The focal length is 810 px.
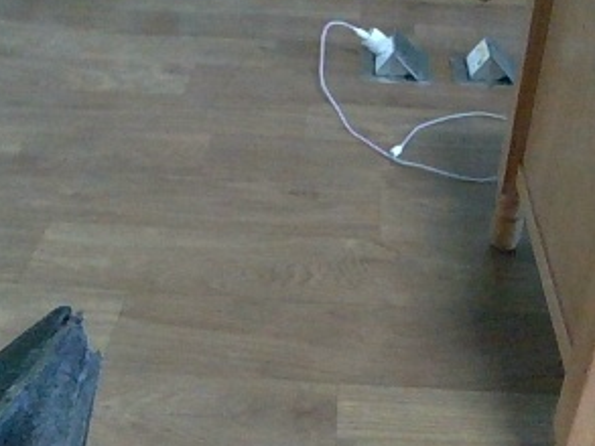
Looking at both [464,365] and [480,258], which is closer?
[464,365]

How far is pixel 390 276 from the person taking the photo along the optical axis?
94.2 centimetres

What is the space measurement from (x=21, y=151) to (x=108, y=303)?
1.126 ft

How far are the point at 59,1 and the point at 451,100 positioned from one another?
0.787 meters

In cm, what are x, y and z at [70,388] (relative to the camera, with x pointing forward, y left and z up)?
(9.6, 2.6, -1.9)

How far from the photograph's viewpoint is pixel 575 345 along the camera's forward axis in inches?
23.43

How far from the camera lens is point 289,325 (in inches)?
34.68

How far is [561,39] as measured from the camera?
697 millimetres

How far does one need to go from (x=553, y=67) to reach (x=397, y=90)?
22.58 inches

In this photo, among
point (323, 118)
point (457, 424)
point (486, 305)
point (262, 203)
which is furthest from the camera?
point (323, 118)

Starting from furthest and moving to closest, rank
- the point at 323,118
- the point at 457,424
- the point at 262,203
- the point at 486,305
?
the point at 323,118 > the point at 262,203 > the point at 486,305 > the point at 457,424

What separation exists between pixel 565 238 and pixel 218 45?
0.887 m

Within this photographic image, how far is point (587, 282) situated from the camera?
1.909 feet

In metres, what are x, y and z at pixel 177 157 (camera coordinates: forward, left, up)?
(1.133, 0.165, 0.093)

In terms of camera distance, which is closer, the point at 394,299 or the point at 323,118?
the point at 394,299

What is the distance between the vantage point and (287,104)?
125.5cm

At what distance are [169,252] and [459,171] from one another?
0.415m

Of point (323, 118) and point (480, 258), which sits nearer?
point (480, 258)

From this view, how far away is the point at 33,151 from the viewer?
1134 millimetres

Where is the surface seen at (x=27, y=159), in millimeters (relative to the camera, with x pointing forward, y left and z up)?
(1121, 368, 89)

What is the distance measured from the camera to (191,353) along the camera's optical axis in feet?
2.773

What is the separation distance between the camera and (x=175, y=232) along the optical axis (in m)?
1.001

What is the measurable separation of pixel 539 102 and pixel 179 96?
2.078 feet
